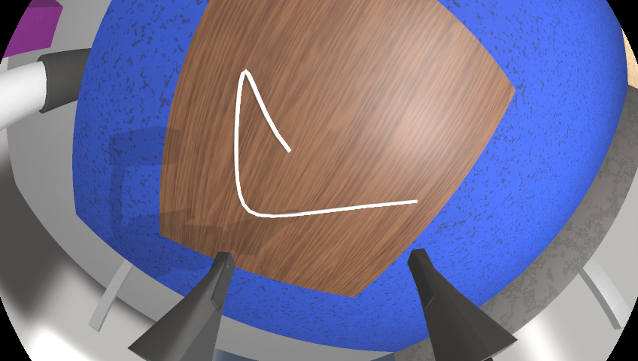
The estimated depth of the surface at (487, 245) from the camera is 27.4 cm.
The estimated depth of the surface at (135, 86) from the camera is 13.5 cm.
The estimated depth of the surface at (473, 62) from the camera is 14.2 cm.
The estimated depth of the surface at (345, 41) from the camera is 13.8 cm.
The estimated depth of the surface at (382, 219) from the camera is 22.3 cm.
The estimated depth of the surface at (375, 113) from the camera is 16.7 cm.
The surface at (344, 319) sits 34.4 cm from the camera.
